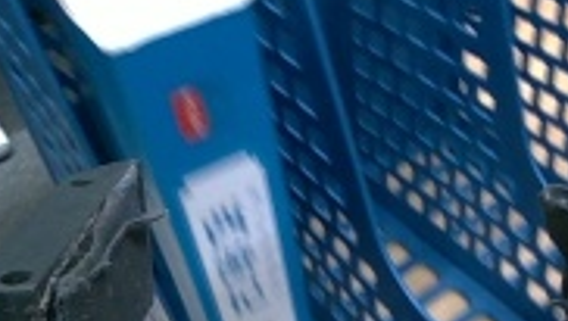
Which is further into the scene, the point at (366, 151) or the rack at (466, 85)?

The point at (366, 151)

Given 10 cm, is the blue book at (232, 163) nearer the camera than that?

No

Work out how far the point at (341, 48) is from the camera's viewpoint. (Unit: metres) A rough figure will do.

Approximately 0.38 m

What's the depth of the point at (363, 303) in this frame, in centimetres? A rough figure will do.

Approximately 30 cm

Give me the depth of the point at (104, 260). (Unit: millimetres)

Approximately 88 mm

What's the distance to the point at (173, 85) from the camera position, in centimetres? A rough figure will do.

Approximately 15 cm

